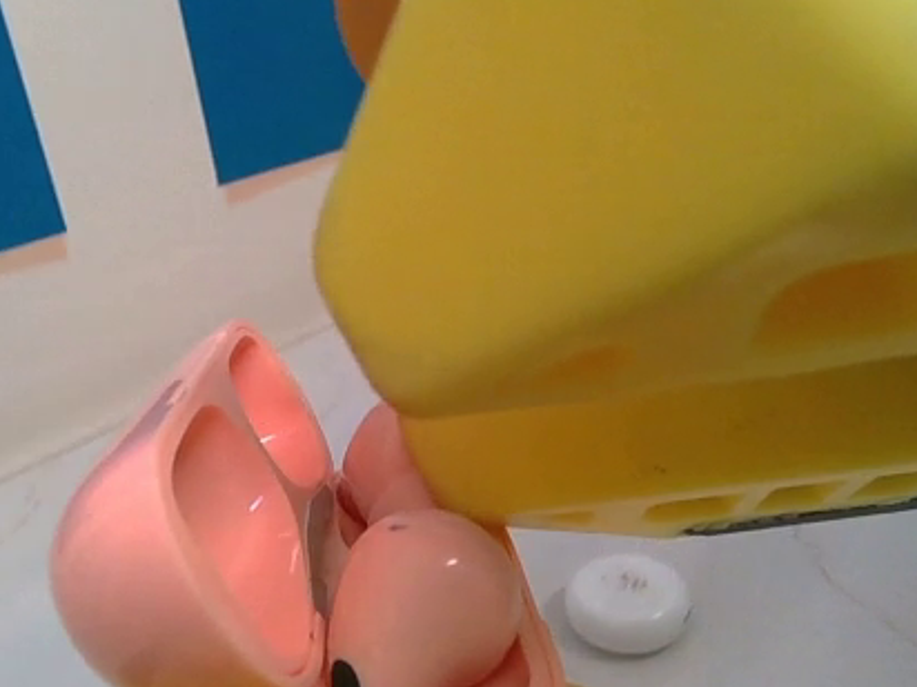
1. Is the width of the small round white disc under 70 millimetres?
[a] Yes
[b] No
[a]
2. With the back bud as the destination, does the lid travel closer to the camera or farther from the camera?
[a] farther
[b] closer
[a]
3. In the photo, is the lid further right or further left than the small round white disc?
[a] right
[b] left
[b]
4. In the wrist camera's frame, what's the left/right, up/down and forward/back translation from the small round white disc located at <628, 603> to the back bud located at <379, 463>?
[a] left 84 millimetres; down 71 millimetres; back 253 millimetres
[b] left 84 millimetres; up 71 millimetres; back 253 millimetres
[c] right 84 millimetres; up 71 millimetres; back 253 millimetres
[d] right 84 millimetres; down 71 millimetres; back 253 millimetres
[b]
